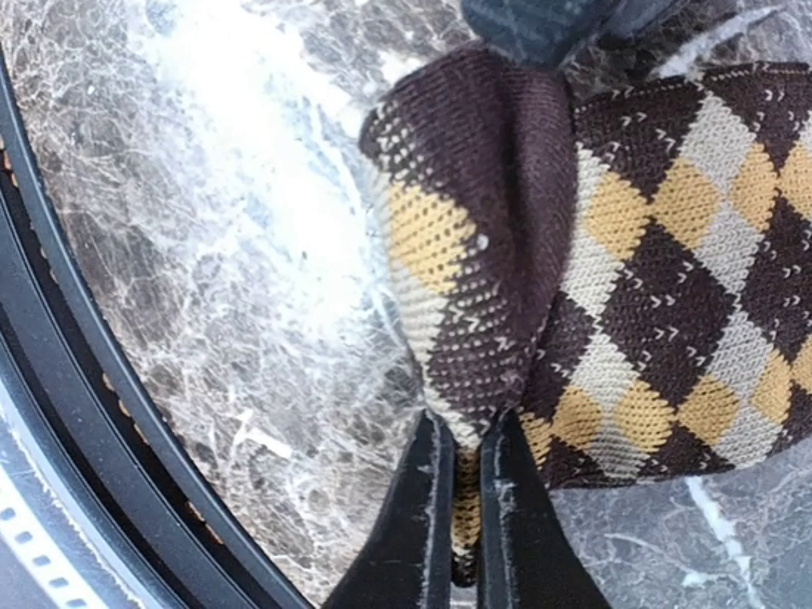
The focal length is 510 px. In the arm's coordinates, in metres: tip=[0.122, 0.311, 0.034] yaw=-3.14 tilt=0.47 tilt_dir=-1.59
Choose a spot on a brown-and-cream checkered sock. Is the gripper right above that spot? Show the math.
Brown-and-cream checkered sock: at (682, 270)
Spot straight below the gripper: (462, 378)
Error right in the picture ≈ 0.039 m
Error up in the picture ≈ 0.026 m
Picture right, in the arm's axes = (cos(yaw), sin(yaw)) = (cos(-3.14), sin(-3.14)) = (-1.000, -0.002)
Picture up, in the arm's axes = (-sin(yaw), cos(yaw)) = (0.002, -1.000)
Move = error right · picture right + error up · picture up = 0.039 · (-1.000, -0.002) + 0.026 · (0.002, -1.000) = (-0.039, -0.026) m
Target = tip + move = (0.122, 0.311) + (-0.039, -0.026) = (0.083, 0.285) m
Distance to move = √((-0.039)² + (-0.026)²) = 0.047 m
Lined up (within 0.02 m)? 0.047 ≥ 0.02, so no
